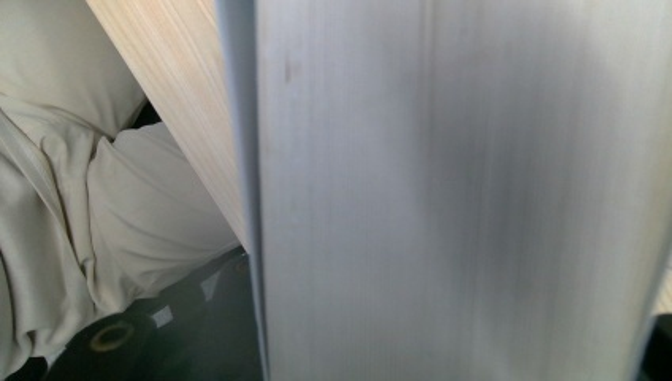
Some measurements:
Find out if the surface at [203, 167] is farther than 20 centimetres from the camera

yep

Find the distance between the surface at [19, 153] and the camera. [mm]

Maybe 347 millimetres.

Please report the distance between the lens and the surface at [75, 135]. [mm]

Estimated at 391 millimetres.

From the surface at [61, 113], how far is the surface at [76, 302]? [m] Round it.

~0.22 metres

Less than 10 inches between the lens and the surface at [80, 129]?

nope

